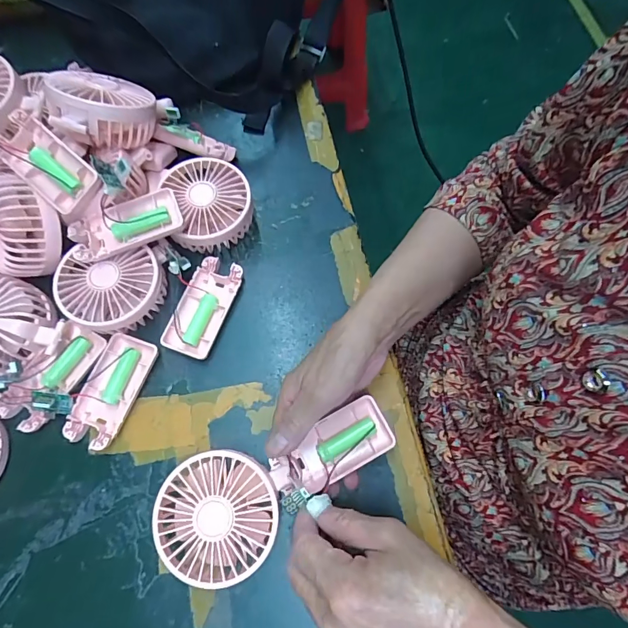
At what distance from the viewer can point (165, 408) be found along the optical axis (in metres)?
0.35

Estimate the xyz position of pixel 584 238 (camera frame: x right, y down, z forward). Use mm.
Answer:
(148, -41, 224)

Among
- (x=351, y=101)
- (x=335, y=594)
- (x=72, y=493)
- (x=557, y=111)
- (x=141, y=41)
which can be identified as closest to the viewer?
(x=335, y=594)

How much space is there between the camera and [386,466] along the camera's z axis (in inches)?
13.29

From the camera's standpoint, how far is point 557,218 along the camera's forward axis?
263 millimetres

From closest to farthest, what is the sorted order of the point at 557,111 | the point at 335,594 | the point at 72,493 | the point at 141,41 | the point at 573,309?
the point at 335,594 < the point at 573,309 < the point at 557,111 < the point at 72,493 < the point at 141,41

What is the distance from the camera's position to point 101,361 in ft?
1.18

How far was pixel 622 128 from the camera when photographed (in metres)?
0.22

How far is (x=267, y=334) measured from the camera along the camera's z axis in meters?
0.38

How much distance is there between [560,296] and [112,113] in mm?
366

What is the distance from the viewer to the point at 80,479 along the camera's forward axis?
1.097 ft

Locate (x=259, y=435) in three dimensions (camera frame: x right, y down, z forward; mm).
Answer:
(-46, 103, 346)

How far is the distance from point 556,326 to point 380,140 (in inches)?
52.23

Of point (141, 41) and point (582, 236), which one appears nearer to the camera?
point (582, 236)

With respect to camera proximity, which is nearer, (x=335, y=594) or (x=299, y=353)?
(x=335, y=594)

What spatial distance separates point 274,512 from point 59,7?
50.1 centimetres

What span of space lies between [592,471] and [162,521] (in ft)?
0.89

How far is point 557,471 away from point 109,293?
1.153 feet

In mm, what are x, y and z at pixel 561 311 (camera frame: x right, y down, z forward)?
(146, -2, 241)

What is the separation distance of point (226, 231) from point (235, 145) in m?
0.14

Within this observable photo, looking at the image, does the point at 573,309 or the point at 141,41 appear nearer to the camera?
the point at 573,309

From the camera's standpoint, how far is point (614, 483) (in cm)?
21.3

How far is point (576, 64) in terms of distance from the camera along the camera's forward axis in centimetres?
190.9
